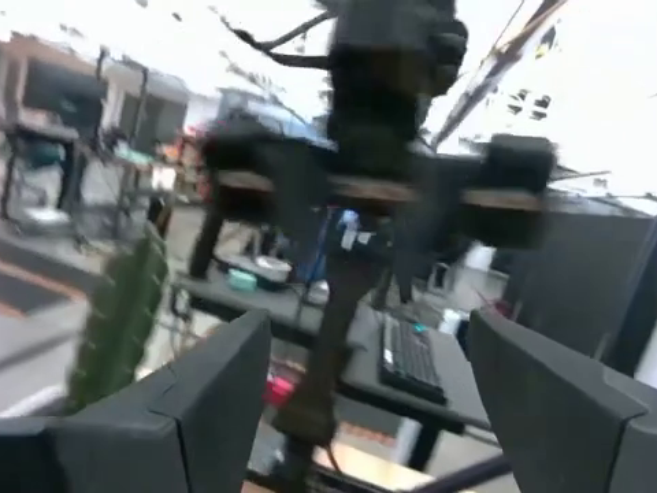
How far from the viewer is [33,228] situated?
373.4cm

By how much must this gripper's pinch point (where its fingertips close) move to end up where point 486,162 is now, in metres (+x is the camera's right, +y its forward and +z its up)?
(0.070, 0.118, 0.063)

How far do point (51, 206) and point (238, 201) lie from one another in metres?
4.559

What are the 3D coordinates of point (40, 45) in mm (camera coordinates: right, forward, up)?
(-3053, 4688, 2125)

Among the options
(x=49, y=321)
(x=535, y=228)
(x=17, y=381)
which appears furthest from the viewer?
(x=49, y=321)

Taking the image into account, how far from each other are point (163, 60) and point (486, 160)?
5.315 meters

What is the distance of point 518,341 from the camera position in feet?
0.277

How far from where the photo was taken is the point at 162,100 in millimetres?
4712

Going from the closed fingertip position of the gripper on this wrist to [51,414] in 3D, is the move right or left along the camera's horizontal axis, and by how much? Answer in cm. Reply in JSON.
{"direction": "left", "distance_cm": 30.5}

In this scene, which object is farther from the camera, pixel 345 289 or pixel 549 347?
pixel 345 289

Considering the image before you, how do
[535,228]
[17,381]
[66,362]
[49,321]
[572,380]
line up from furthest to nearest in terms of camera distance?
[49,321]
[66,362]
[17,381]
[535,228]
[572,380]

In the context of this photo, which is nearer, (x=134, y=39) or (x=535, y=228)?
(x=535, y=228)

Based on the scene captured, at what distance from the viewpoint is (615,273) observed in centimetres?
355.7

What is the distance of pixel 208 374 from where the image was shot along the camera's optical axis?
71 mm

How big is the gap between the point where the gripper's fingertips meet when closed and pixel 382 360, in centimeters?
93.3

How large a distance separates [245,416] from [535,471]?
5.4cm

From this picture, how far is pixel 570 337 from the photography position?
3.964 m

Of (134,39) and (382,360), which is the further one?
(134,39)

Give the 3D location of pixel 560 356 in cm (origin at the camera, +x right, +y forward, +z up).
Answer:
(4.1, 7.7, -1.9)

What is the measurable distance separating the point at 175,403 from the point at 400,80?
20.1cm

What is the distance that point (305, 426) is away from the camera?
0.637m

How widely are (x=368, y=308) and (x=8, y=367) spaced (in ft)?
5.924

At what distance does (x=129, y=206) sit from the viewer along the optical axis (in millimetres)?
4248

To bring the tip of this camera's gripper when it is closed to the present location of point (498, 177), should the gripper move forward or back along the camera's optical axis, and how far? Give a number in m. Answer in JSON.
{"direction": "forward", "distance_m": 0.117}

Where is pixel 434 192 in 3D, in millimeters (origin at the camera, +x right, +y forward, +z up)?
(56, 232, 28)

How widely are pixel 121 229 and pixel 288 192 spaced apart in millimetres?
4426

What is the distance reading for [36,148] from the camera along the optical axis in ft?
12.378
